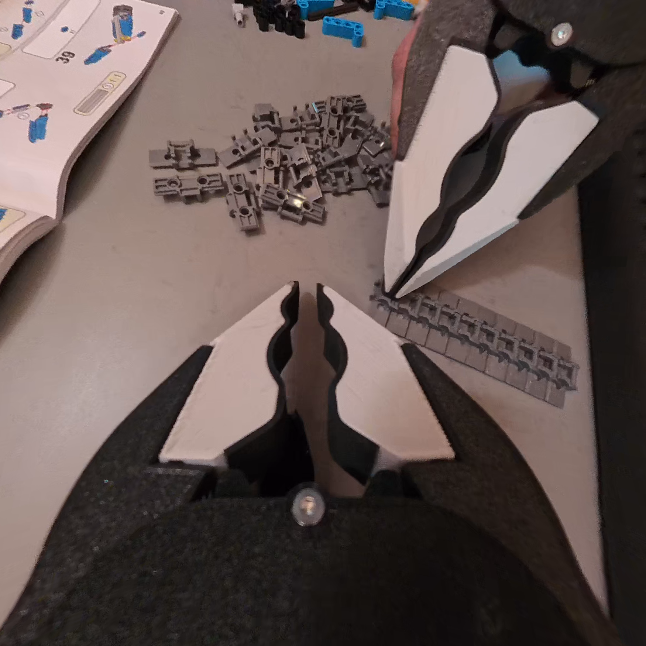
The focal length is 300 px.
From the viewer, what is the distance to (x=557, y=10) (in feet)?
0.322

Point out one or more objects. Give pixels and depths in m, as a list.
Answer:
- open illustrated building-instruction booklet (35, 94): 0.159 m
- open instruction booklet (54, 75): 0.168 m
- plain grey counter (119, 305): 0.147 m

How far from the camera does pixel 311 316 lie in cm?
16.4

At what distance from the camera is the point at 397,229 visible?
0.142 m

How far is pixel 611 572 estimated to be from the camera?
15.0cm

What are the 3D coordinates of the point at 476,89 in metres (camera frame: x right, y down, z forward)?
(0.058, -0.089, 0.113)

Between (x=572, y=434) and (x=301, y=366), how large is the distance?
15.5cm

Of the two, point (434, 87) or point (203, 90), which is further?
point (203, 90)

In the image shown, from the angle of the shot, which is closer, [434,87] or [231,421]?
[231,421]

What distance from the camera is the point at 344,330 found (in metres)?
0.102

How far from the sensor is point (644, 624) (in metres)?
0.138

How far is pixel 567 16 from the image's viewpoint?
9.9 cm

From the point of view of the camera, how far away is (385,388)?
0.081 metres

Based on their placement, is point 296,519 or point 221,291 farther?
point 221,291

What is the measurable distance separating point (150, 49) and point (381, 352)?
0.839 feet

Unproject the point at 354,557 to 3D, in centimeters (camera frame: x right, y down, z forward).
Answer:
(0.5, 3.6, 4.7)

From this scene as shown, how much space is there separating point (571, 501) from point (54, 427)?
252mm

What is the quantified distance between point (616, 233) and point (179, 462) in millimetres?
272
